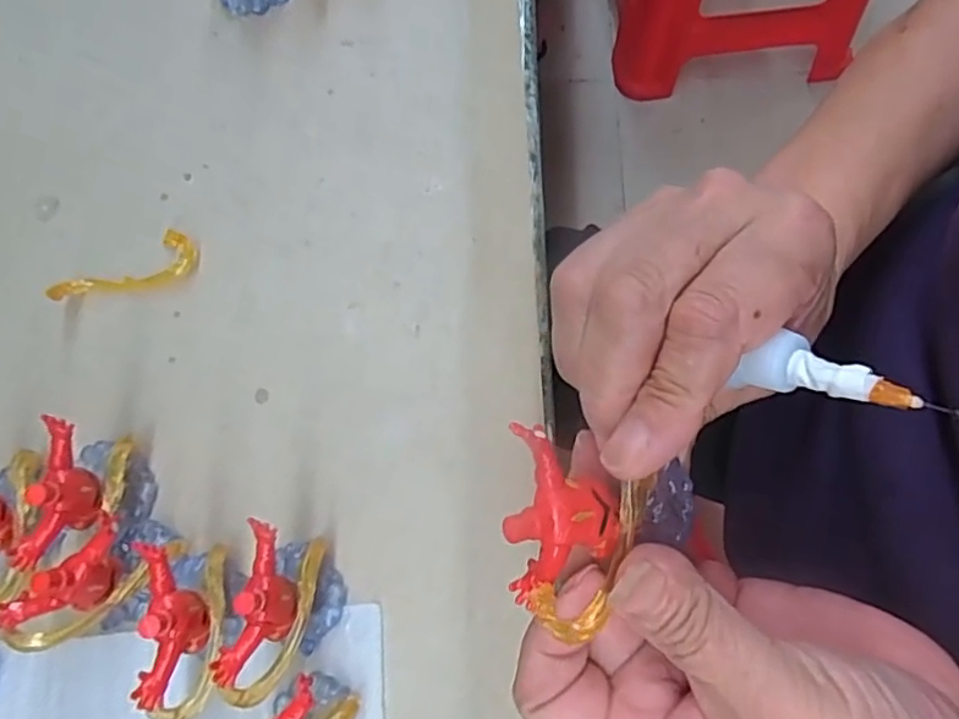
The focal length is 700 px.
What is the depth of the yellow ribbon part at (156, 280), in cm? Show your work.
Opposite edges: (56, 301), (189, 238)
Physical size: about 6.3 cm
Apparent size = sqrt((189 - 56)^2 + (301 - 238)^2) = 147 px
Depth = focal length * physical size / apparent size = 700 * 6.3 / 147 = 30.0 cm
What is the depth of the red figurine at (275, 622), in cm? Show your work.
Opposite edges: (272, 529), (224, 702)
Physical size: about 6.2 cm
Apparent size = sqrt((272 - 224)^2 + (702 - 529)^2) = 180 px
Depth = focal length * physical size / apparent size = 700 * 6.2 / 180 = 24.1 cm
